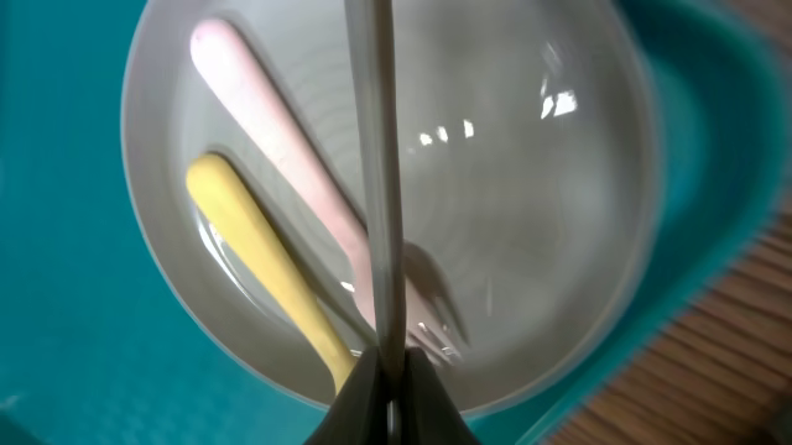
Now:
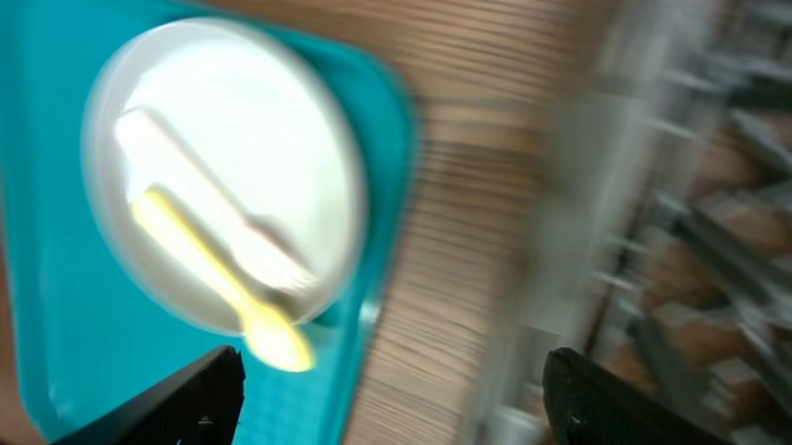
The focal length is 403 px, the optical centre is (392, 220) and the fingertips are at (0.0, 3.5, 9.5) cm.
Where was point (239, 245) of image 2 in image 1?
[344, 276]
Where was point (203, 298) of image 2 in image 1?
[259, 325]
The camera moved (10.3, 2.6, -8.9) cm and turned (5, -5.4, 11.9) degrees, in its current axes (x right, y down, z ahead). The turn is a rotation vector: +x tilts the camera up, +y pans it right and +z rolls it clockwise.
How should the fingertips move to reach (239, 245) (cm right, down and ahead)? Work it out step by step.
Same point in image 1: (344, 276)
Lens distortion: small
With the camera's turn undone = (344, 276) rotated by (-5, 5.4, -11.9) degrees = (398, 317)
Disparity in x = 398 - 239 = 159 px
Pixels from centre = 398 - 392 = 6 px
Depth = (focal length * move right - pixels from centre * move ahead) / disparity = (403 * 10.3 - 6 * (-8.9)) / 159 = (4150.9 - (-53.4)) / 159 = 4204.3 / 159 = 26.4 cm
Right of the camera = (x - centre x) * depth / focal length = (239 - 392) * 26.4 / 403 = -10.0 cm
Down from the camera = (y - centre y) * depth / focal length = (245 - 220) * 26.4 / 403 = 1.6 cm
Offset = (right, down, depth) - fingertips = (-10.0, 1.6, 26.4) - (0.0, 3.5, 9.5) = (-10.0, -1.9, 16.9) cm
Would closing now pinch that exact spot? no
